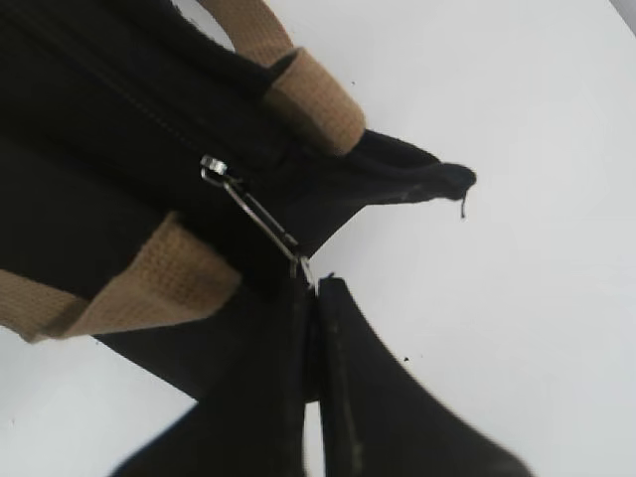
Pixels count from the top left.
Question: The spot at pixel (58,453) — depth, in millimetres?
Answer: 273 millimetres

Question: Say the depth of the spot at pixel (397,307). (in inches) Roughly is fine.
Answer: 12 inches

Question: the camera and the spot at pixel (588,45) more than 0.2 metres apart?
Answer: yep

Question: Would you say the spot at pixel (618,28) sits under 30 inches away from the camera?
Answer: yep

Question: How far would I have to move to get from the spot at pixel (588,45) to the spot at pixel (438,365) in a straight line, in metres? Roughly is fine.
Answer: 0.24 metres

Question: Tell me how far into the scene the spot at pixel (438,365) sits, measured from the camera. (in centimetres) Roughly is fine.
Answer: 32 centimetres

